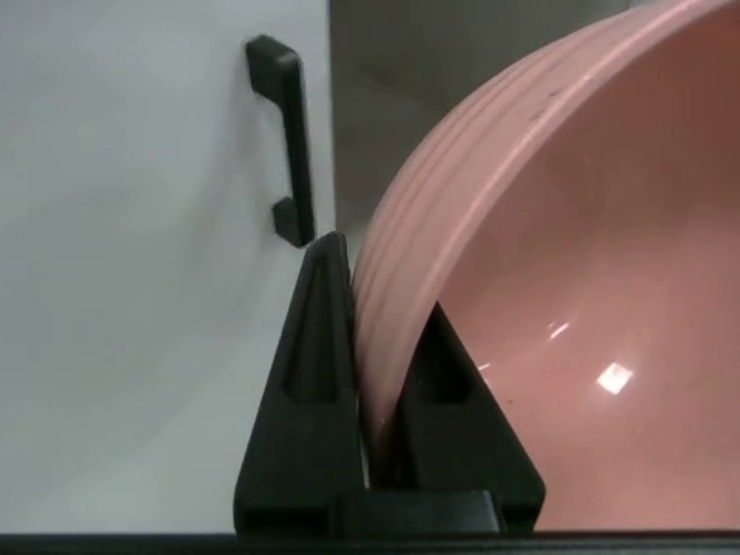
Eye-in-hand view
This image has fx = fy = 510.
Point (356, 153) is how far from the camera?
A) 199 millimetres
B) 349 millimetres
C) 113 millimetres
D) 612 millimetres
D) 612 millimetres
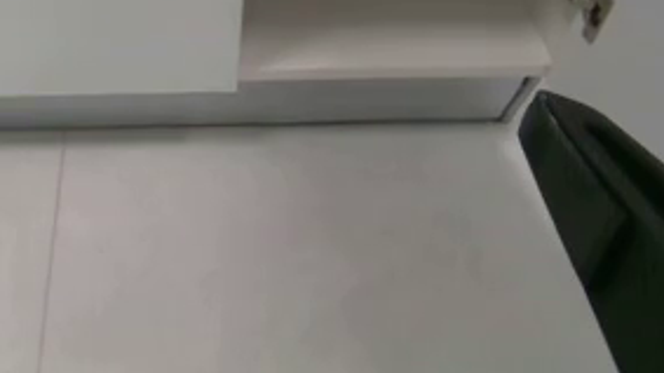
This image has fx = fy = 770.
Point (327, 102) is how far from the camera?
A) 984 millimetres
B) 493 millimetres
A) 984 millimetres
